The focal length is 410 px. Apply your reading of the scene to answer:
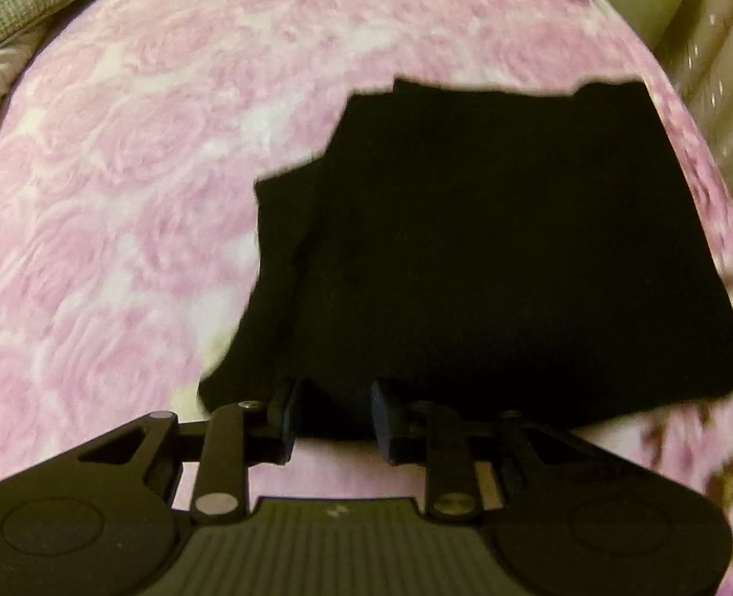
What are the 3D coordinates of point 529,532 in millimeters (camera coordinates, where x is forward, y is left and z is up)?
(51, -25, -36)

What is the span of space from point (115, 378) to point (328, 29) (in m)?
0.354

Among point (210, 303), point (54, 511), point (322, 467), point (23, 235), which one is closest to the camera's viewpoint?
point (54, 511)

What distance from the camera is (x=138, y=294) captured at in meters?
0.253

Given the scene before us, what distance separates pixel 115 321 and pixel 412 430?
245 millimetres

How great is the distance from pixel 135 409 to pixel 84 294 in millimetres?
109

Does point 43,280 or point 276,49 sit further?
point 276,49

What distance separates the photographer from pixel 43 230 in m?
0.290

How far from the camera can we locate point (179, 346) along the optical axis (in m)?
0.236

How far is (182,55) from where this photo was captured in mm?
342

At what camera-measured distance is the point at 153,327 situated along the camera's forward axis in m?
0.242

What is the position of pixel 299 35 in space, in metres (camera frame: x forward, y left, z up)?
(0.328, 0.060, 0.251)

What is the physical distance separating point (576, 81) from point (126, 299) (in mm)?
398

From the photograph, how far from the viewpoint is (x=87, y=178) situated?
0.298m

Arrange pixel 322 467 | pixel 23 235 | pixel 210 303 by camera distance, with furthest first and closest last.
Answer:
pixel 23 235, pixel 210 303, pixel 322 467

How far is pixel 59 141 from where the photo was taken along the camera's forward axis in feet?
1.058

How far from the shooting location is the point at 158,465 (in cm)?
7.0

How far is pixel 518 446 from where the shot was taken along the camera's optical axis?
78mm

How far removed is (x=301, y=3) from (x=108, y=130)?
0.241 meters

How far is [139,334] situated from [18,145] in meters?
0.357

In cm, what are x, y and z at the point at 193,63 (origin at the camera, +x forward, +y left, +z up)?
(33.3, 17.1, 23.7)

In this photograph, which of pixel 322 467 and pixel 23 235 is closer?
pixel 322 467

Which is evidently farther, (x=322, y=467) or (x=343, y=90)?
(x=343, y=90)
